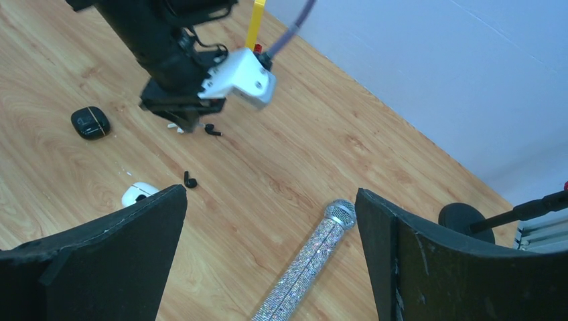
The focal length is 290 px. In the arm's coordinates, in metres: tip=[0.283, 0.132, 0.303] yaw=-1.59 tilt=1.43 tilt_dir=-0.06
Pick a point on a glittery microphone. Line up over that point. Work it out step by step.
Glittery microphone: pixel (287, 294)
Spot straight below the gripper: (218, 279)
Offset right in the picture ≈ 0.086 m
Offset up in the picture ≈ -0.018 m
Picture right, in the arm's axes = (cos(yaw), sin(yaw)) = (cos(-1.59), sin(-1.59)) = (-0.019, -1.000)
Picture up, in the arm's axes = (-sin(yaw), cos(yaw)) = (1.000, -0.019)
Move = offset right × picture right + offset up × picture up = 0.086 × (-0.019, -1.000) + (-0.018) × (1.000, -0.019) = (-0.020, -0.086) m
Goal = tip + move = (0.283, 0.132) + (-0.020, -0.086) = (0.263, 0.046) m
Length of the move = √((-0.020)² + (-0.086)²) = 0.088 m
Already lined up (within 0.02 m)? 0.088 ≥ 0.02, so no
